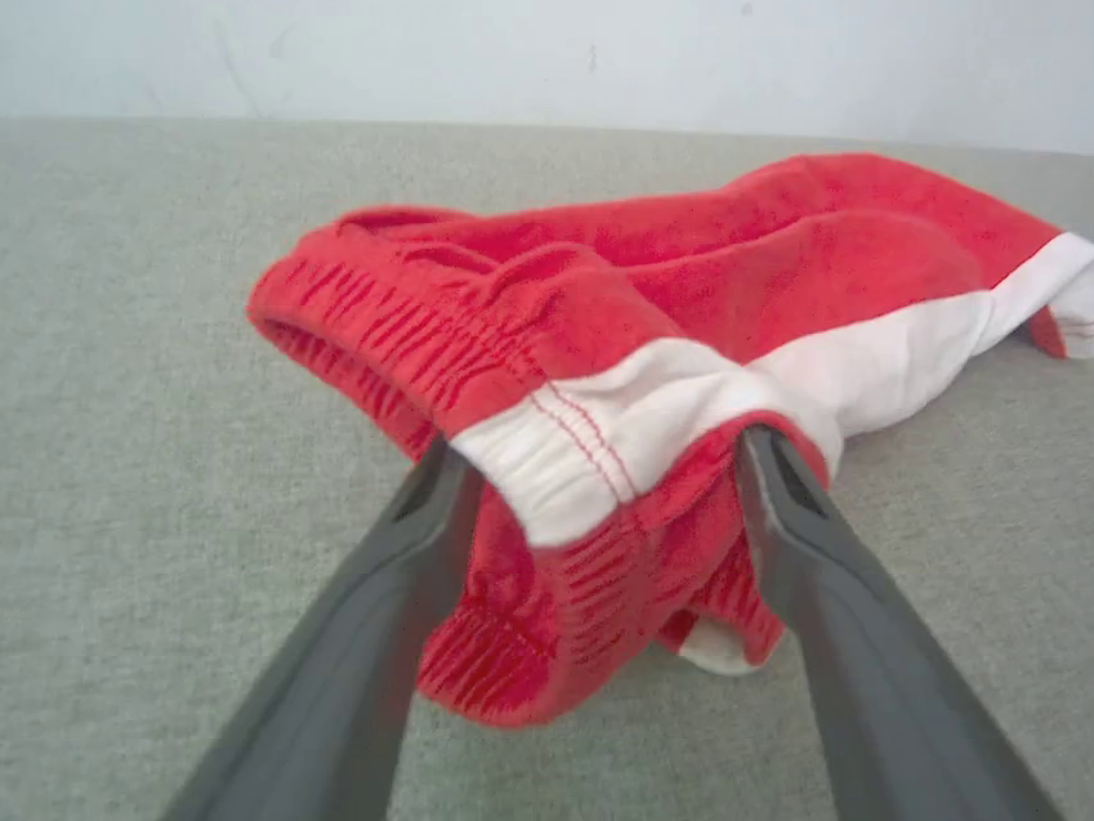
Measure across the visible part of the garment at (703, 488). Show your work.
Real size ≈ 13.5 cm
Opposite edges: (668, 196), (725, 672)
Size in pixels = √((725 - 668)² + (672 - 196)²) = 479 px
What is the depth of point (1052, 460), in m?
0.221
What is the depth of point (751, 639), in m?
0.141
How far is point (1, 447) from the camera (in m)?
0.160
